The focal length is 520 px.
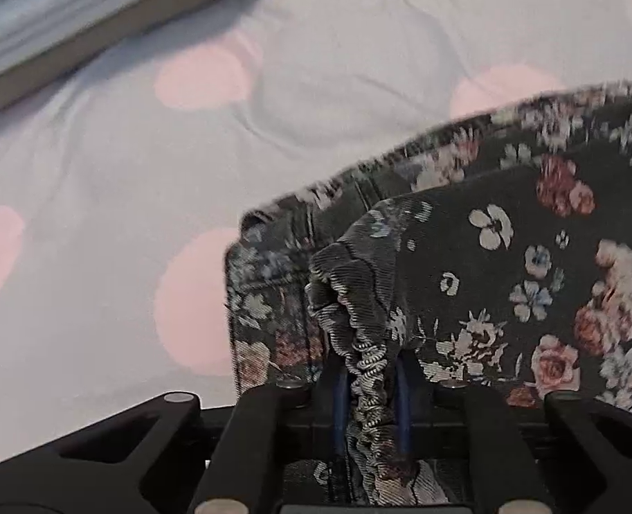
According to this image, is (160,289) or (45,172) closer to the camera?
(160,289)

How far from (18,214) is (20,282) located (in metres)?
0.05

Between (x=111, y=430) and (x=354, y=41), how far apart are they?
26.4cm

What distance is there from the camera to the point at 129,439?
0.277 feet

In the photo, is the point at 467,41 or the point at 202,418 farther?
the point at 467,41

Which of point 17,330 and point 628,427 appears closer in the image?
point 628,427

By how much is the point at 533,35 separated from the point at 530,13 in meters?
0.02

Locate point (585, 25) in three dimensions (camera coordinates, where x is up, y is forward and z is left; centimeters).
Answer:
(14.5, 26.9, -16.5)

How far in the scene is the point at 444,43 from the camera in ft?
0.91

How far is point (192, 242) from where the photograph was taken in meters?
0.25

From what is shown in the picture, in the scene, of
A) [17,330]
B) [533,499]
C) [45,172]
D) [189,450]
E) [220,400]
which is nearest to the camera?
[533,499]

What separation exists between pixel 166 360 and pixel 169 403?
0.451 ft

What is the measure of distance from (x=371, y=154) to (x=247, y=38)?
0.408ft

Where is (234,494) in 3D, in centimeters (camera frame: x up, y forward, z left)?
(-3.3, 6.6, 1.2)

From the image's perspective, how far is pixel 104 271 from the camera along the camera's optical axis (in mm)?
250

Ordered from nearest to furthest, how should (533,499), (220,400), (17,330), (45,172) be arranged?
(533,499), (220,400), (17,330), (45,172)

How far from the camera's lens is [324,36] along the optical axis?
29.4cm

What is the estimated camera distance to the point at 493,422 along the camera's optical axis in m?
0.08

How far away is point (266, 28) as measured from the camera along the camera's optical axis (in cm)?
30.7

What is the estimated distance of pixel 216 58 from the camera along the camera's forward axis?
30.1 cm

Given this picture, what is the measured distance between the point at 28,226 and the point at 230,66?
15.4 cm

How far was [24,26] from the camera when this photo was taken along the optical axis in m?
0.27

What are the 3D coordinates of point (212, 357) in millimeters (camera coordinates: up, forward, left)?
(-44, 221, 46)
